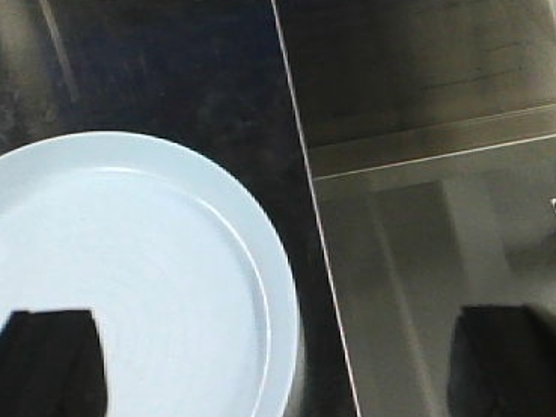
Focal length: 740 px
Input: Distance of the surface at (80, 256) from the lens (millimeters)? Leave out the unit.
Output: 329
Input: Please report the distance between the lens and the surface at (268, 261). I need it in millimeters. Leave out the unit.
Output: 306
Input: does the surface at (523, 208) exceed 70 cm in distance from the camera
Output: Yes.
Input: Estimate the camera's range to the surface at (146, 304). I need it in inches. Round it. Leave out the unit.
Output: 12
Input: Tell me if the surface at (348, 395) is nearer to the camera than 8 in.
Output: No.
